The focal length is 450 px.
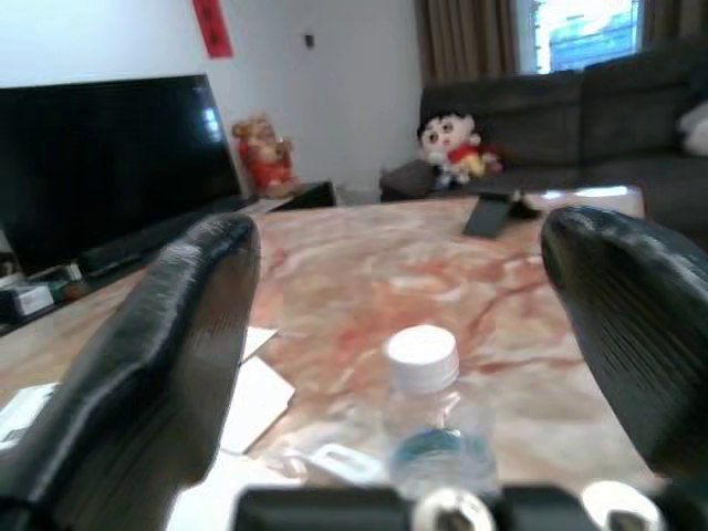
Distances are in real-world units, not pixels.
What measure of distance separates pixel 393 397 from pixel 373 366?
0.22 metres

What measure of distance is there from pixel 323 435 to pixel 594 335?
0.30 m

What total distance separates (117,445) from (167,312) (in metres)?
0.02

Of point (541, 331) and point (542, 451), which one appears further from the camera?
point (541, 331)

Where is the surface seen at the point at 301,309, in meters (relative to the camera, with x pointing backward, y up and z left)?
(-0.577, -0.064, 0.063)

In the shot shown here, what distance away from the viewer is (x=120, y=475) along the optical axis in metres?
0.06

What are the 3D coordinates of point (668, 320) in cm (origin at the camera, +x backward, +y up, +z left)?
(-6.3, -0.9, -4.5)

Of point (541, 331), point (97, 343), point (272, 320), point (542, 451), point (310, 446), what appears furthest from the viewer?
point (272, 320)

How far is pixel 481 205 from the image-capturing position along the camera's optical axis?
710mm

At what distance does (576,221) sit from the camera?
0.09 meters

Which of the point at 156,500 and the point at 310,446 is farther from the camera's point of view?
the point at 310,446

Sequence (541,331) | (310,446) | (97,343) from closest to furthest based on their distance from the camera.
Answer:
(97,343) < (310,446) < (541,331)

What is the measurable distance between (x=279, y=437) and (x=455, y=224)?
0.52m

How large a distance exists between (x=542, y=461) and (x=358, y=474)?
4.71 inches

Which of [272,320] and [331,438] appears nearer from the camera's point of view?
[331,438]

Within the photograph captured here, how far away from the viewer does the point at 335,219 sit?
38.36 inches

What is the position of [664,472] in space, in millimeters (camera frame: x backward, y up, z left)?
(-70, -33, -49)

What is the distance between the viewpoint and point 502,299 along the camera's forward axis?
494 mm

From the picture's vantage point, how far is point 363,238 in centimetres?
80.8

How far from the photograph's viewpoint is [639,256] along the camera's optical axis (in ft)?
0.22

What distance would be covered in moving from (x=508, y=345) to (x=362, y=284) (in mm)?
241

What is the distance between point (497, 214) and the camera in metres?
0.68

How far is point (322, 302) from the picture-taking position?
0.58 metres
